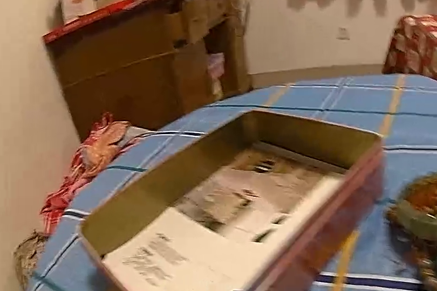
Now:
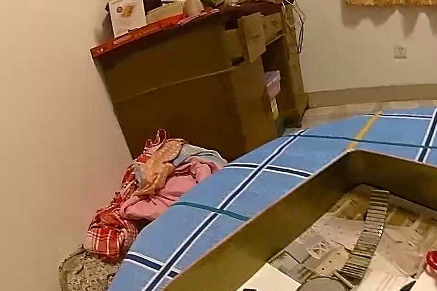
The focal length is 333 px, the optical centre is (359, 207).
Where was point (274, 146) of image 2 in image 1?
[193, 115]
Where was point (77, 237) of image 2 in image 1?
[29, 223]
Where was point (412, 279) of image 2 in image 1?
[285, 215]
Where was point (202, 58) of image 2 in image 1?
[146, 41]
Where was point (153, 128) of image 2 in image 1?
[100, 111]
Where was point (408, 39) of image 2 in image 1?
[352, 21]
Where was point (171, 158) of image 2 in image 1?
[116, 140]
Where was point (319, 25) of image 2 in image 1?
[264, 8]
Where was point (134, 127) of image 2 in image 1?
[82, 112]
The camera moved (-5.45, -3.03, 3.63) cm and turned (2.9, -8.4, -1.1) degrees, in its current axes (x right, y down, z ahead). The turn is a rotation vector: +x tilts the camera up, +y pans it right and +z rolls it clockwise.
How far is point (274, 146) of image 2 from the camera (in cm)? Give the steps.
In image 1: (193, 115)
Lens distortion: too large to triangulate
Estimated depth ≈ 37.9 cm
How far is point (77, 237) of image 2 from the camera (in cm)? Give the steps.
In image 1: (29, 223)
Lens distortion: too large to triangulate
Estimated depth ≈ 83.6 cm
